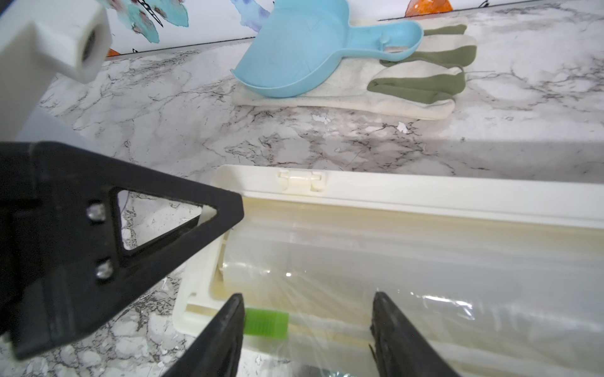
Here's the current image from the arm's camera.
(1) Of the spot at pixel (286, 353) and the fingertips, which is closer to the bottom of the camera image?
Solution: the spot at pixel (286, 353)
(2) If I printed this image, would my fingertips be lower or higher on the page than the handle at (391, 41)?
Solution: lower
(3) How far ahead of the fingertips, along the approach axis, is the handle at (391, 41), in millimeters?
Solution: 174 mm
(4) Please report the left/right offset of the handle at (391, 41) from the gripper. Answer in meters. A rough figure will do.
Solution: right: 0.08 m
